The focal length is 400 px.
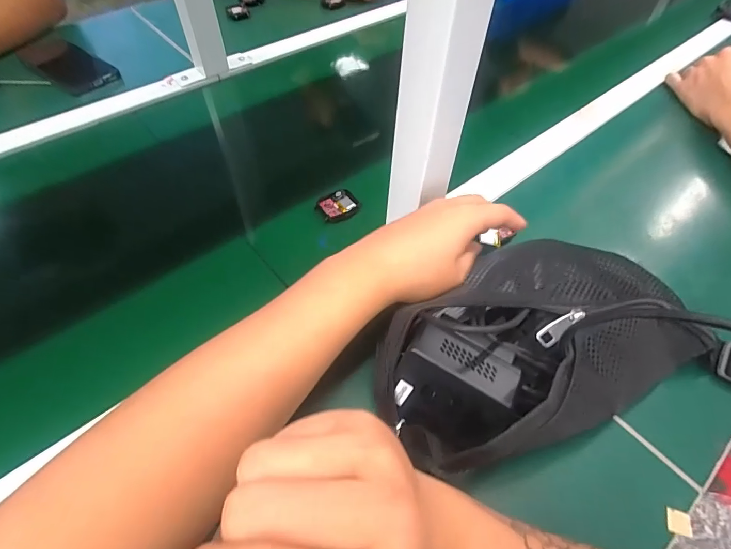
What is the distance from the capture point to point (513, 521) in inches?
8.31

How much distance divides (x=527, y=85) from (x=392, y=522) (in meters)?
2.247

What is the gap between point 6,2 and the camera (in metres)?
0.613

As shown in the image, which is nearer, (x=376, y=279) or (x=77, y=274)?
(x=376, y=279)

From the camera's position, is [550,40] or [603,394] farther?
[550,40]

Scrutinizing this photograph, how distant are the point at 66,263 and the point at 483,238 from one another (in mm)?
949

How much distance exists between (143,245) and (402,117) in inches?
40.45

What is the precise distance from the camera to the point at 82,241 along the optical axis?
942 millimetres

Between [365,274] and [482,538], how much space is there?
6.02 inches

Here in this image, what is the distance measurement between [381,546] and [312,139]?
1.224 m

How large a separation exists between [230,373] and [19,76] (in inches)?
26.41

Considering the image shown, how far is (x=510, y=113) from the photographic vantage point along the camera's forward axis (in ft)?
6.833

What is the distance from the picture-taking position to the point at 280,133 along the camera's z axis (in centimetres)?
116.7

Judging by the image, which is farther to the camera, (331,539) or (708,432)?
(708,432)

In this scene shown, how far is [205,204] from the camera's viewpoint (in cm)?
128.3

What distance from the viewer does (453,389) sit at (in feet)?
0.884

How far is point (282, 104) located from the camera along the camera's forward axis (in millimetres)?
1130

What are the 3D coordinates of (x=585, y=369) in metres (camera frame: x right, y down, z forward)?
(0.157, 0.068, 0.288)

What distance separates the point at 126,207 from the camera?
1038 millimetres

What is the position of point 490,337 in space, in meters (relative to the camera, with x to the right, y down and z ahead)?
(0.089, 0.045, 0.288)

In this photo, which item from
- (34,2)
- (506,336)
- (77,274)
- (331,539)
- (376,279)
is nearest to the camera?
(331,539)

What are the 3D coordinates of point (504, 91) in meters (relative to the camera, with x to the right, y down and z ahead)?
(0.692, -0.914, 2.014)

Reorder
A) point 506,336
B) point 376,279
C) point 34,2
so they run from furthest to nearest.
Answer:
point 34,2 > point 506,336 > point 376,279
